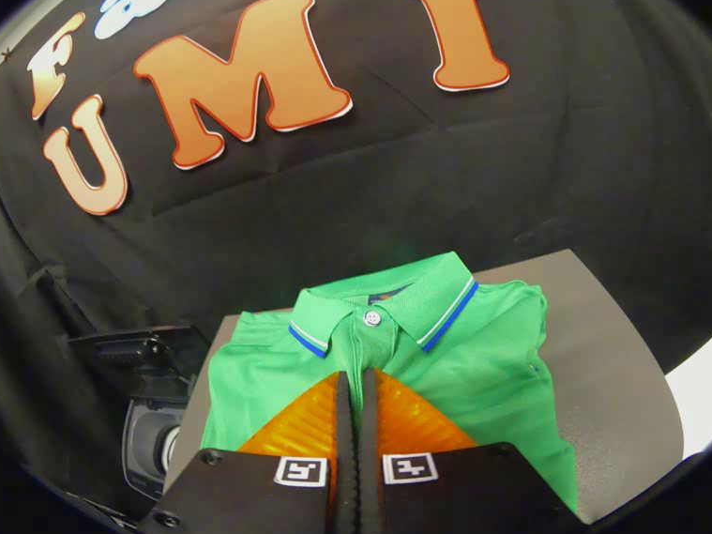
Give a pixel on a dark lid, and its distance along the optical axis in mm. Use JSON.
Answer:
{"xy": [137, 349], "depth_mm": 344}

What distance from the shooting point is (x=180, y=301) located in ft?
2.545

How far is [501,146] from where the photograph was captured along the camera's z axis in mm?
522

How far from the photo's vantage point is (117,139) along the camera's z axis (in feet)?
1.448

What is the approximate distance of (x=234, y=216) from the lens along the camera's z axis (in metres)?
0.605

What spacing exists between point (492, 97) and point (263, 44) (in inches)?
17.70

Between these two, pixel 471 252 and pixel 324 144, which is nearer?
pixel 324 144

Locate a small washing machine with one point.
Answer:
(151, 440)

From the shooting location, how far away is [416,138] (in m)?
0.514

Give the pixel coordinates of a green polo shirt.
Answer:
[479,370]

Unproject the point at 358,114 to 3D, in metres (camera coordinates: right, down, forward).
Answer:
(0.005, -0.312, 0.480)

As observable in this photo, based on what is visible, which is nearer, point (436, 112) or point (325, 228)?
point (436, 112)

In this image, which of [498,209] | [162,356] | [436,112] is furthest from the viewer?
[498,209]

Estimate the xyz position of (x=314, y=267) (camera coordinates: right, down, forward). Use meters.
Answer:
(-0.096, 0.003, 0.700)

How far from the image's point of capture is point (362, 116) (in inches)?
18.99

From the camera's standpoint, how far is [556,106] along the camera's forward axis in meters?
0.451

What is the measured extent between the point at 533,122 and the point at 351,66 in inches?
15.56

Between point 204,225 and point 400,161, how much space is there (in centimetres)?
45.1

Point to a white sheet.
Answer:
[706, 393]

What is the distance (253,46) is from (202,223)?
0.445 metres

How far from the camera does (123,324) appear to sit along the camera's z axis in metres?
0.791
